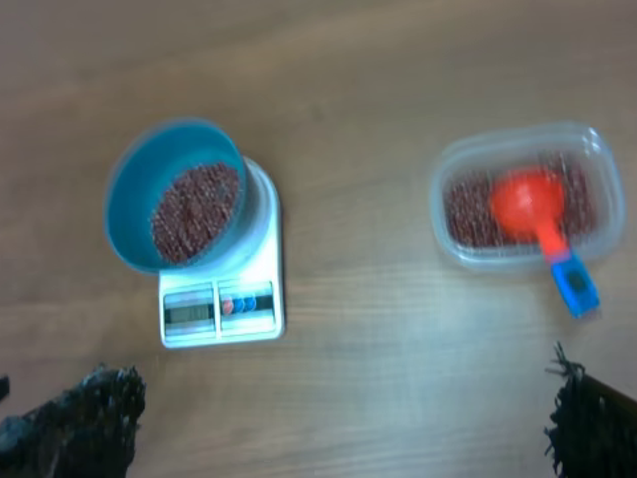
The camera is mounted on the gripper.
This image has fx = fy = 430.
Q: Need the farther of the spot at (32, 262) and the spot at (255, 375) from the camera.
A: spot at (32, 262)
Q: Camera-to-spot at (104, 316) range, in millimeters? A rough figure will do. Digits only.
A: 574
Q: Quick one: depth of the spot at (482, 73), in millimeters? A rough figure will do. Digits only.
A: 490
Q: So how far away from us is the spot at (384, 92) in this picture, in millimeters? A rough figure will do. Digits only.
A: 527
